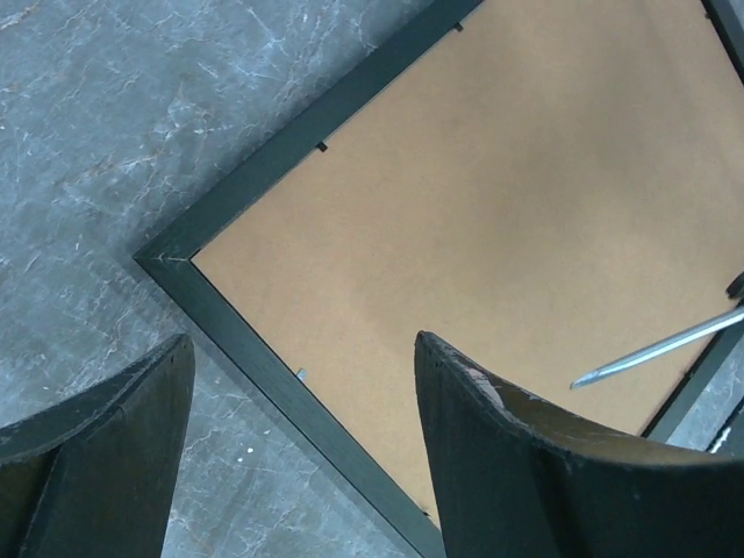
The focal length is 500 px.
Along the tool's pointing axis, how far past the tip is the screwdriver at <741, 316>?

3.6 centimeters or so.

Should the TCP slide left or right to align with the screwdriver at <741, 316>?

Confirmed: right.

